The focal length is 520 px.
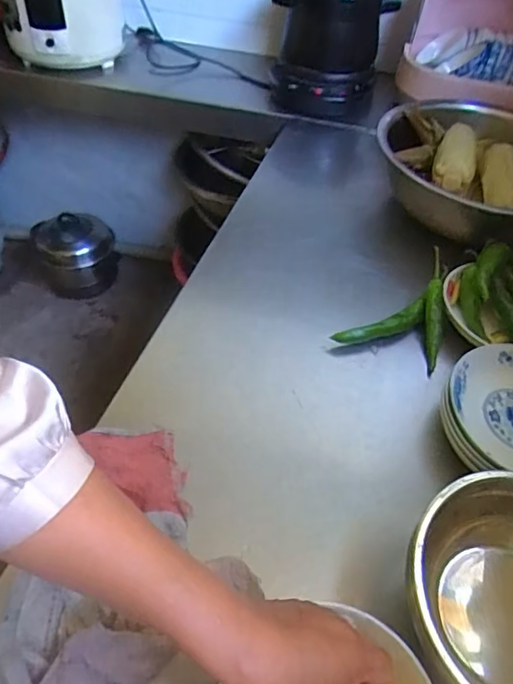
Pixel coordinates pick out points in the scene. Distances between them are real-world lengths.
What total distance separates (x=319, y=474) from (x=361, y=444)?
0.210 feet

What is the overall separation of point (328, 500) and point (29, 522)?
32.7 cm

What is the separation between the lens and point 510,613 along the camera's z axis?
0.84m

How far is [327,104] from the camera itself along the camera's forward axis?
1155 mm

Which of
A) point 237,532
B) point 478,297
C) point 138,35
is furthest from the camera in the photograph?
point 138,35

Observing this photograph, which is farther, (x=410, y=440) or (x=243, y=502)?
(x=410, y=440)

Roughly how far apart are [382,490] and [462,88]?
34.84 inches

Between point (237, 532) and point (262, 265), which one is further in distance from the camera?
point (262, 265)

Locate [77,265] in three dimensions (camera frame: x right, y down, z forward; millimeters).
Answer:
(-547, -234, 1594)

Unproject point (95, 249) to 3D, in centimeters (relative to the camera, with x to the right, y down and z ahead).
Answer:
(-49.5, -28.5, 160.0)

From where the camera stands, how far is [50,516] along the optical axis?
275mm

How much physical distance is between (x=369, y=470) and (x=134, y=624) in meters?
0.27

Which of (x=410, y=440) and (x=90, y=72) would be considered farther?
(x=90, y=72)

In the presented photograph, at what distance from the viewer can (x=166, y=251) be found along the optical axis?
1842 millimetres

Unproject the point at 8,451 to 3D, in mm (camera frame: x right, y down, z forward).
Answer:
(-126, 56, 265)

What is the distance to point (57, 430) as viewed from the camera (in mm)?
288

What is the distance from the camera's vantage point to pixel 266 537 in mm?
496

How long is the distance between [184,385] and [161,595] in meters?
0.34

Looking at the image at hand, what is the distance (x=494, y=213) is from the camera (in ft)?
2.44

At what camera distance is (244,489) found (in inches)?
21.04

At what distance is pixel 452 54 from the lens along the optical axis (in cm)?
116.0

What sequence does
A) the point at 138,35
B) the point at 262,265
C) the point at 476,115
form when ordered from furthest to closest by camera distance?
the point at 138,35 → the point at 476,115 → the point at 262,265

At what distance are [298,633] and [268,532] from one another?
191 mm
